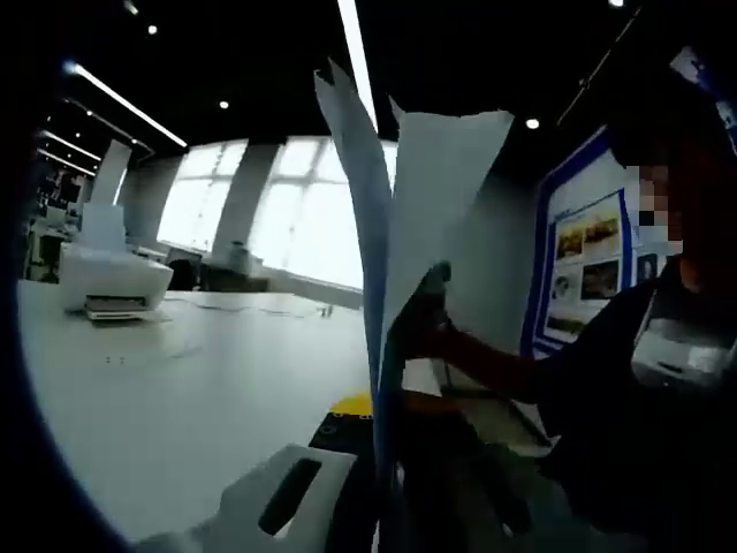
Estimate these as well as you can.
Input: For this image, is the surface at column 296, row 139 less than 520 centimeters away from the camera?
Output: Yes
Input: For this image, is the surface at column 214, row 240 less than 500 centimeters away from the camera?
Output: Yes
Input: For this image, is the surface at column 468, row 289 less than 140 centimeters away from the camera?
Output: No
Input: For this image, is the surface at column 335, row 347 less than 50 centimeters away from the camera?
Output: No
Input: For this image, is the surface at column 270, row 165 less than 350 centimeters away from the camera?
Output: Yes
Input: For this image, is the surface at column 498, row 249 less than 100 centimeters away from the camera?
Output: No
